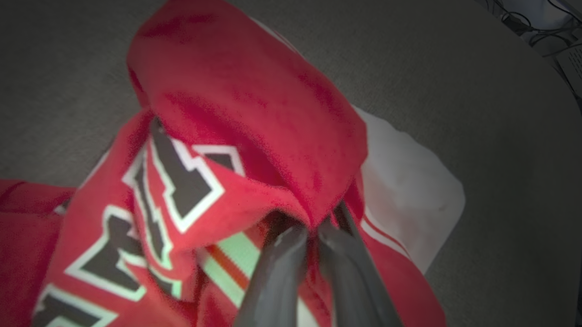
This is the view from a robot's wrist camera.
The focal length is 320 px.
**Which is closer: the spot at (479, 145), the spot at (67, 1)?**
The spot at (67, 1).

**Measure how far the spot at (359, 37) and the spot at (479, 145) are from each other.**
About 14 centimetres.

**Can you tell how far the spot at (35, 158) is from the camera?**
About 17 centimetres.

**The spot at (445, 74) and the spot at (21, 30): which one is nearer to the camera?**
The spot at (21, 30).

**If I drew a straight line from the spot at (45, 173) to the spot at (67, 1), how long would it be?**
About 13 centimetres.

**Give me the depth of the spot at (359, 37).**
About 27 centimetres.

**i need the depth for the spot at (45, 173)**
About 16 centimetres.

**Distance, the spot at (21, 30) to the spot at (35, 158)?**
About 10 centimetres.

